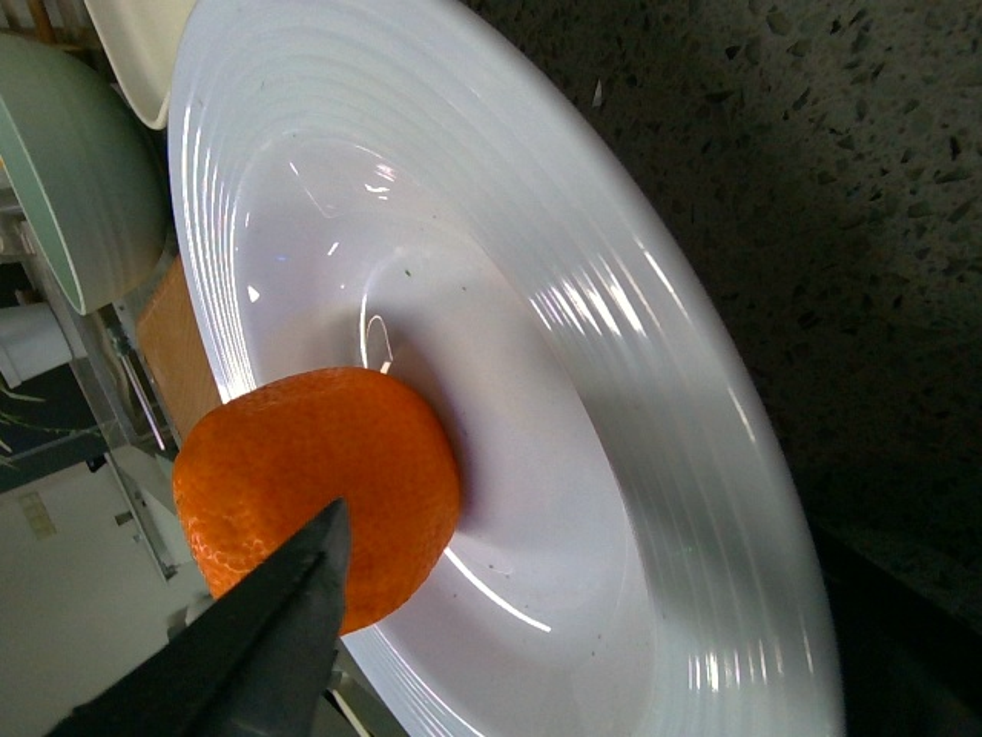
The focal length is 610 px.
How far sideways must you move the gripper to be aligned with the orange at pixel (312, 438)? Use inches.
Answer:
left 2.0
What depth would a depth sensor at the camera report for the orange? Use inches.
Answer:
5.6
